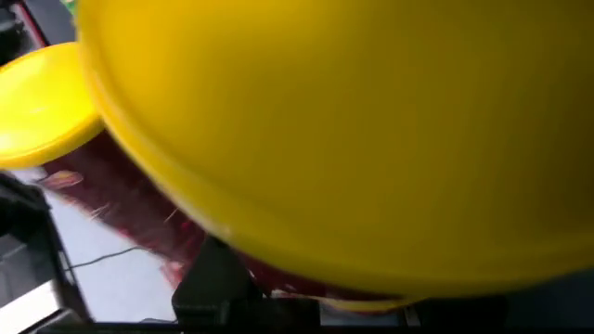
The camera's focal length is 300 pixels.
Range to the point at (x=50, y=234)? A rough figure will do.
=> 52 cm.
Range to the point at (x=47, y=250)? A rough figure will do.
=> 50 cm.
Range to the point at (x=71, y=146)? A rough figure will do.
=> 11 cm.
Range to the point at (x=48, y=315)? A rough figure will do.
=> 44 cm.
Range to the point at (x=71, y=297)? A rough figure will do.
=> 46 cm.
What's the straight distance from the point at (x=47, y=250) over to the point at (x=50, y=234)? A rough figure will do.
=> 3 cm.
